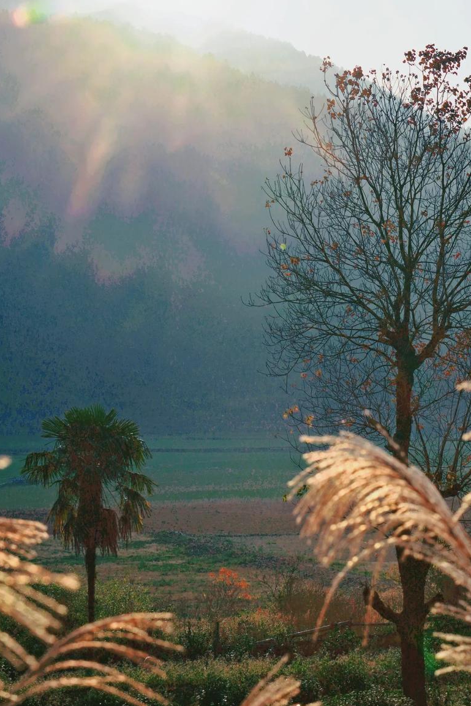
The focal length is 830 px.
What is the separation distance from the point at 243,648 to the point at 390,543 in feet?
55.9

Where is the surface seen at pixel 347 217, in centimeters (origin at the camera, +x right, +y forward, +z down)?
(159, 1160, -192)

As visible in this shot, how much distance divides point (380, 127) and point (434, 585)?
45.5ft

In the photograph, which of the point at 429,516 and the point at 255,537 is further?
the point at 255,537

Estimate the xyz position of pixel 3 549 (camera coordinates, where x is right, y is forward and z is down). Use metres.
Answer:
(-0.63, 2.33, 0.54)

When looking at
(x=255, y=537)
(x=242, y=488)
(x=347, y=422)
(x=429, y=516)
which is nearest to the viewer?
(x=429, y=516)

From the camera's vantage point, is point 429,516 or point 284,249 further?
point 284,249

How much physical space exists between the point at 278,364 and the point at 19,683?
37.9 ft

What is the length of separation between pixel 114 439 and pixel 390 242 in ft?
31.2

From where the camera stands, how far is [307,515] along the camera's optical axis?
2333mm

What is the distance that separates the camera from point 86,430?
18.7 m

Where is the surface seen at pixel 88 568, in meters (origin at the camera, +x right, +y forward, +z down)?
(-3.19, 18.50, 4.69)

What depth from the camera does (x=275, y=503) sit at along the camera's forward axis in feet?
193

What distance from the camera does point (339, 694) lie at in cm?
1283

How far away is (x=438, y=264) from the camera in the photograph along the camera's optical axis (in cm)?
1111

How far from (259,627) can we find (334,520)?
1896 cm

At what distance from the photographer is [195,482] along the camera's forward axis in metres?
77.6

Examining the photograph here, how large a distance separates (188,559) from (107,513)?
19.4m

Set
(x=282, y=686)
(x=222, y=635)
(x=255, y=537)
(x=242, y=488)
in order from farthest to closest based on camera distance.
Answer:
(x=242, y=488) > (x=255, y=537) > (x=222, y=635) > (x=282, y=686)

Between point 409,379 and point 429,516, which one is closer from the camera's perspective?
point 429,516

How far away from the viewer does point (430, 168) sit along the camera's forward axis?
36.6 feet

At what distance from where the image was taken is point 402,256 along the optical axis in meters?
11.3

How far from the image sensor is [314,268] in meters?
11.7
